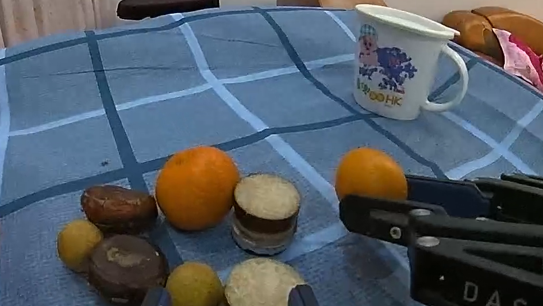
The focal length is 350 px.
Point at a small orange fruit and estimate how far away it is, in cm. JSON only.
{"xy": [195, 184], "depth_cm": 17.6}
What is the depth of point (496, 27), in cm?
168.5
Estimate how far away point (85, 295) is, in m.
0.161
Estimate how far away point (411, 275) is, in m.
0.092
